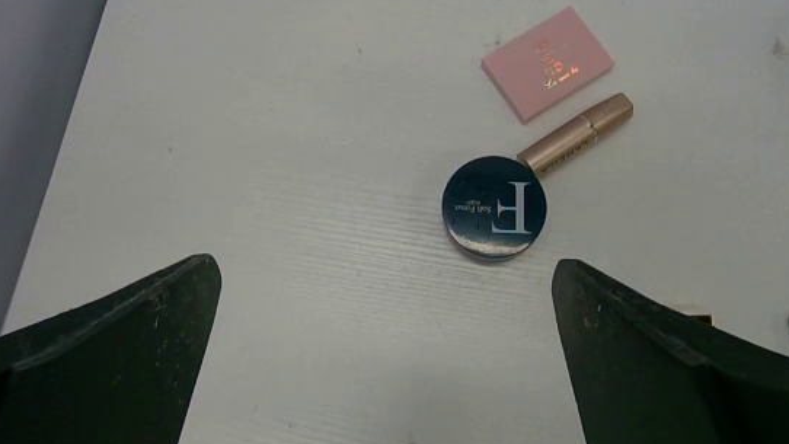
(1) Length of the pink palette, in m? Digits only.
Solution: 0.075
(2) Hey, how wide's the pink palette, in m? Digits only.
Solution: 0.052
(3) From the rose tube seen at (x=574, y=131), how far is the blue compact seen at (x=492, y=205), in m? Digits only.
Solution: 0.073
